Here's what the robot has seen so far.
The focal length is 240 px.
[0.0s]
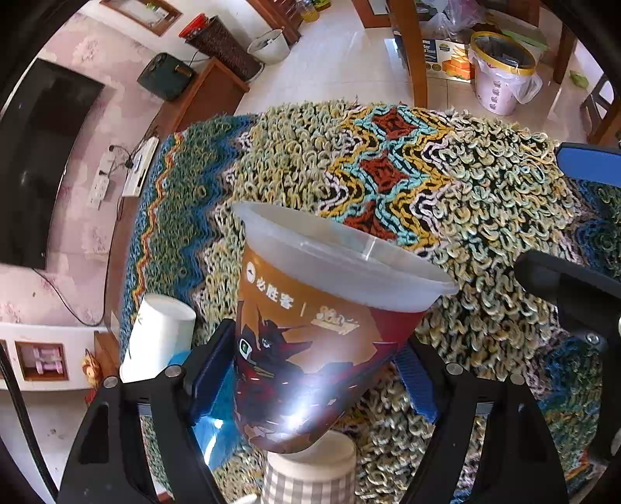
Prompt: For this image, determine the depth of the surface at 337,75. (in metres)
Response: 0.975 m.

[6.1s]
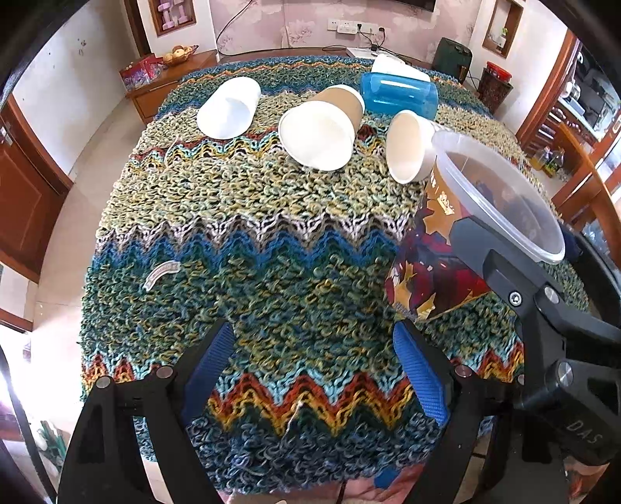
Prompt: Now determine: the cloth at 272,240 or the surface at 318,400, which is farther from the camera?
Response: The cloth at 272,240.

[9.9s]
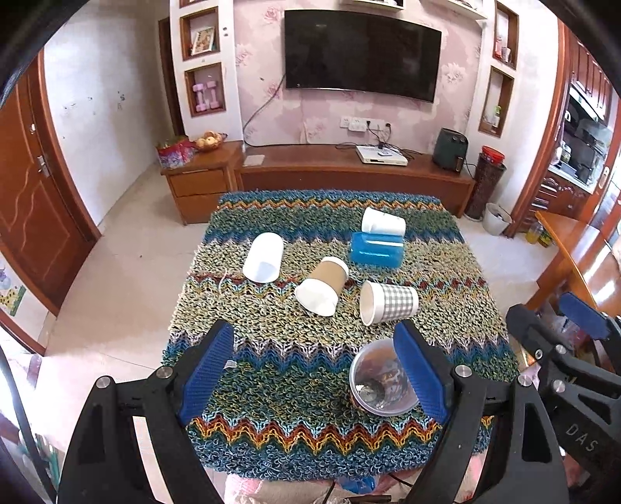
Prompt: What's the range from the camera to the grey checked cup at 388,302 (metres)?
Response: 0.349 m.

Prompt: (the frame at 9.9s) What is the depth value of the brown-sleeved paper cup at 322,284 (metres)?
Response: 0.364 m.

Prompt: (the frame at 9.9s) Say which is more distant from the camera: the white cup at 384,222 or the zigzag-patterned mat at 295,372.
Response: The white cup.

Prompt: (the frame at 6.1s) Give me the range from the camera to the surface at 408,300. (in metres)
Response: 0.152 m.

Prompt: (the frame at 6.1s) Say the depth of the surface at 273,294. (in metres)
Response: 0.184 m.

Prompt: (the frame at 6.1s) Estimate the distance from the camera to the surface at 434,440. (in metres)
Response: 0.132 m.

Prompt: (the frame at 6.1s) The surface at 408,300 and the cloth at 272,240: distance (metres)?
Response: 0.121 m.

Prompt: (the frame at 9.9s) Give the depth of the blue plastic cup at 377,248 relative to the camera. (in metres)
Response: 0.444 m.

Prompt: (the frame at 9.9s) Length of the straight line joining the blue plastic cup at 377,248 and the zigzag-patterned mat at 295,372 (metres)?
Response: 0.269 m.

